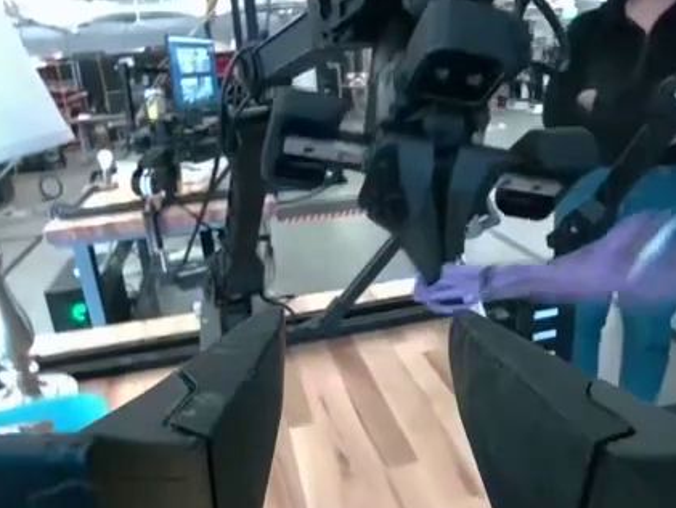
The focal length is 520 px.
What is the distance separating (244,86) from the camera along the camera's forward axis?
55.5cm

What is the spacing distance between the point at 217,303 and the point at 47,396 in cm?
26.4

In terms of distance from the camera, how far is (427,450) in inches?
23.83

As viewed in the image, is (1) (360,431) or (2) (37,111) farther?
(1) (360,431)

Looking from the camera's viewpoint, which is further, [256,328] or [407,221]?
[407,221]

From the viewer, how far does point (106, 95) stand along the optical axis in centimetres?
469.0

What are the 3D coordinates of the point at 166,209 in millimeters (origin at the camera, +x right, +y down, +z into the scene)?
(-621, -159, 1864)

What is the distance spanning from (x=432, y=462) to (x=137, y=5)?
524.5 centimetres

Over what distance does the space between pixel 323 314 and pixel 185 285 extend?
2169 mm

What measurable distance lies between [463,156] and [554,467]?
240 mm

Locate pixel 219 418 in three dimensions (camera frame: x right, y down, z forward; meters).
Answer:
(-0.014, 0.020, 0.062)

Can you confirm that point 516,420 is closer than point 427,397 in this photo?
Yes

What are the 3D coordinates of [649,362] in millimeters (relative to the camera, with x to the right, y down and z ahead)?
(965, 336, 1619)

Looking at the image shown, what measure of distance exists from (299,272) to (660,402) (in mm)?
2166

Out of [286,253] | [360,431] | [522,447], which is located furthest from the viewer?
[286,253]

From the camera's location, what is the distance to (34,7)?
472.3 cm

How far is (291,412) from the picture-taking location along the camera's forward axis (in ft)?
2.274

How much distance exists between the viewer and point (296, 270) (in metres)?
3.555

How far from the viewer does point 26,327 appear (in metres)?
0.669

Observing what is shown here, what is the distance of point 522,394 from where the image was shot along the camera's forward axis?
0.250 ft

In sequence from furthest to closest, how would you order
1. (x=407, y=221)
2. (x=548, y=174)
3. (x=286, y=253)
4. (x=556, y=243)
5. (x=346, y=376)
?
(x=286, y=253), (x=556, y=243), (x=346, y=376), (x=548, y=174), (x=407, y=221)

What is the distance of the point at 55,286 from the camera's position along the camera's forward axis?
2.252 m

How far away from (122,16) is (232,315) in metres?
4.816
